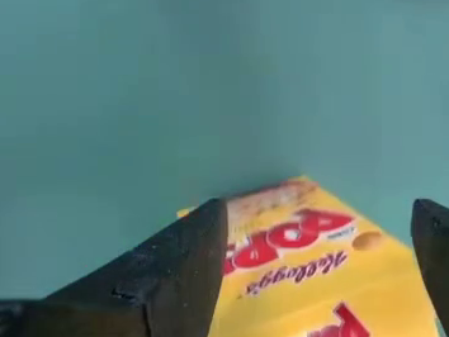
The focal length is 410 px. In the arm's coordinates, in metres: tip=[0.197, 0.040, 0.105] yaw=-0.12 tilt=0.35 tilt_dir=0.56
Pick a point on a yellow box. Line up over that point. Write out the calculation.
Yellow box: at (324, 307)
Where the gripper would land: (244, 153)
Gap right in the image ~ -0.001 m
Gap up in the image ~ -0.024 m
Image right, in the arm's axes = (cos(yaw), sin(yaw)) = (cos(-0.12), sin(-0.12)) = (0.993, -0.120)
Image up, in the arm's axes = (-sin(yaw), cos(yaw)) = (0.120, 0.993)
Move = gap right * image right + gap up * image up = -0.001 * (0.993, -0.120) + (-0.024) * (0.120, 0.993) = (-0.004, -0.024) m
Target = tip + move = (0.197, 0.040) + (-0.004, -0.024) = (0.193, 0.016) m
Length of the move = sqrt((-0.004)**2 + (-0.024)**2) = 0.024 m
Already lined up (within 0.02 m)? 0.024 >= 0.02, so no
